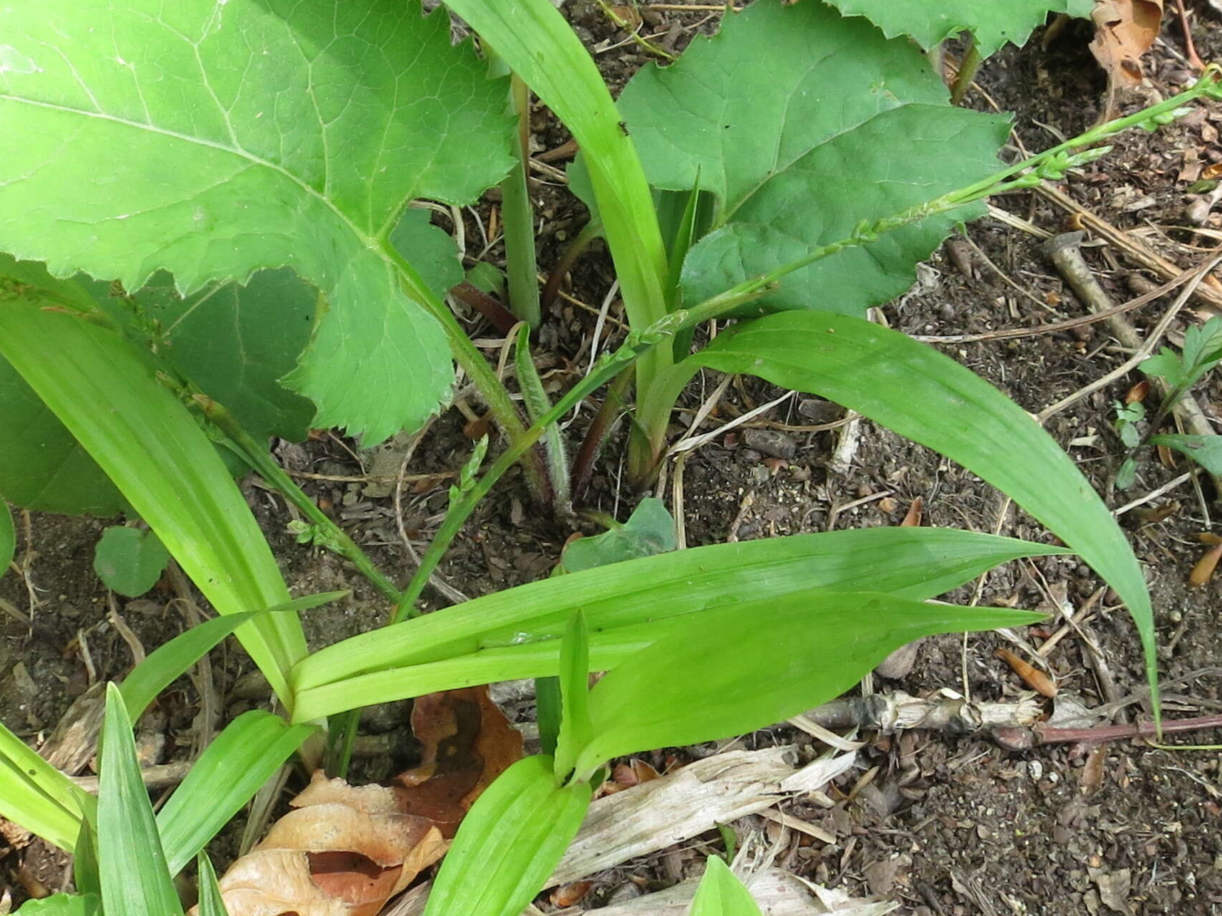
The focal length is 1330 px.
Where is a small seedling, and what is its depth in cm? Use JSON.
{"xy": [1196, 366], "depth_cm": 32.5}
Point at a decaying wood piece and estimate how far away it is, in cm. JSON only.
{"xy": [688, 804], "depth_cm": 27.3}
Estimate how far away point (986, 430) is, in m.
0.244
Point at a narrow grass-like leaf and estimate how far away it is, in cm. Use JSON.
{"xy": [671, 592], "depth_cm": 24.8}
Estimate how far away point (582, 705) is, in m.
0.227
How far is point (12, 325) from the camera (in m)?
0.246
